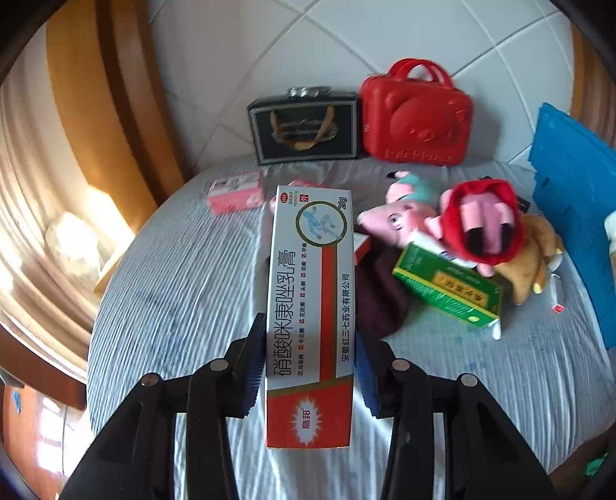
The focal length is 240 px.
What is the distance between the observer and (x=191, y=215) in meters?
0.493

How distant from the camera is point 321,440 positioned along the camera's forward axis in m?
0.082

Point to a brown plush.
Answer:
(534, 253)

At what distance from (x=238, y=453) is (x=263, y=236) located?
1.066 feet

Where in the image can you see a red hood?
[453,225]

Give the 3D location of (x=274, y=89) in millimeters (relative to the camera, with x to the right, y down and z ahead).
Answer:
(-91, -479, 535)

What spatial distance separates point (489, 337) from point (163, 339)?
47.2 centimetres

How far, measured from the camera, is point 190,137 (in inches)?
24.45

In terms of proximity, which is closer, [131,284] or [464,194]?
[464,194]

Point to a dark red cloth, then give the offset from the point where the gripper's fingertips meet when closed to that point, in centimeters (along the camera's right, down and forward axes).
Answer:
(381, 295), offset (9.4, 1.0, 15.4)

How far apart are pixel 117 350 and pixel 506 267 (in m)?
0.613

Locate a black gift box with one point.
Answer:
[303, 128]

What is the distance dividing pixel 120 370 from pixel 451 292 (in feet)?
1.614

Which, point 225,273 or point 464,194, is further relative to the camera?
point 225,273

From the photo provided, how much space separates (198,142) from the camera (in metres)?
0.638

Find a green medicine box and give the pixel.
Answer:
(447, 289)

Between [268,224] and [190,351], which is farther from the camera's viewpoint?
[268,224]

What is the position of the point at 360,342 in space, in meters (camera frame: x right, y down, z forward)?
(0.022, 0.034, 0.093)

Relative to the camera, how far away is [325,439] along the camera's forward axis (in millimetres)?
82

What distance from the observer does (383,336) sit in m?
0.265

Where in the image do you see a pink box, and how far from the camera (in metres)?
(235, 192), 0.439 metres

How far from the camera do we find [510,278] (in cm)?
25.0

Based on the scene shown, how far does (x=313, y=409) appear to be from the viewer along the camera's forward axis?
0.288 ft
